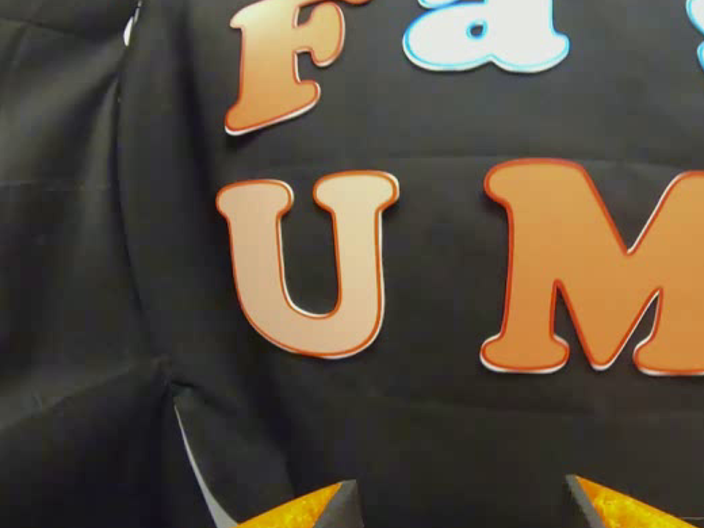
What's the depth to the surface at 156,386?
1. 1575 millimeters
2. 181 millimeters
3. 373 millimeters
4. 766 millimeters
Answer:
4
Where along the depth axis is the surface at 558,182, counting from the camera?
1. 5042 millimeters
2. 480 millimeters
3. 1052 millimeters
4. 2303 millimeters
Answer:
2
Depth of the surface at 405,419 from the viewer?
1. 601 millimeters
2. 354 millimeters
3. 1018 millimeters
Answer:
1
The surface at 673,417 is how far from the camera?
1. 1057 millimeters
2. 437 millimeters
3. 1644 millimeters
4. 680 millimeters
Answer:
2
